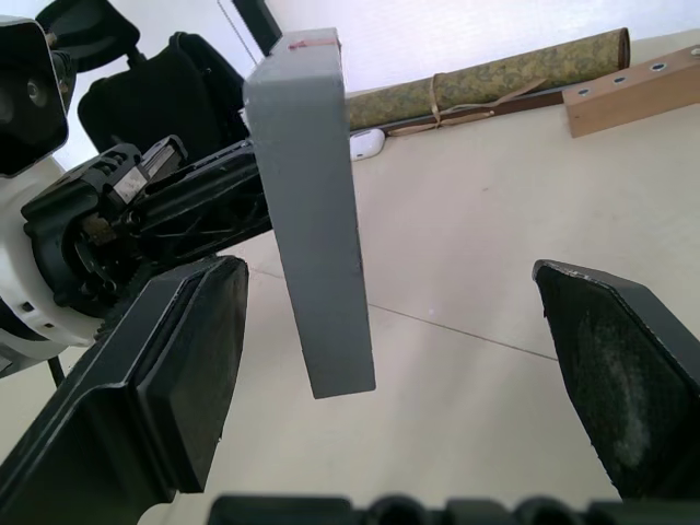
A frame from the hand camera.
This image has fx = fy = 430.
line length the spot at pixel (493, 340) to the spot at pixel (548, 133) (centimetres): 23.1
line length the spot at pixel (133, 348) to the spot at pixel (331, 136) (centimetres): 4.4
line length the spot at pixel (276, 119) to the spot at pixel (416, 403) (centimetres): 23.5
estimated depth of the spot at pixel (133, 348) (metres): 0.061
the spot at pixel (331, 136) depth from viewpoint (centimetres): 7.0
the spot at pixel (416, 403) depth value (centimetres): 26.9
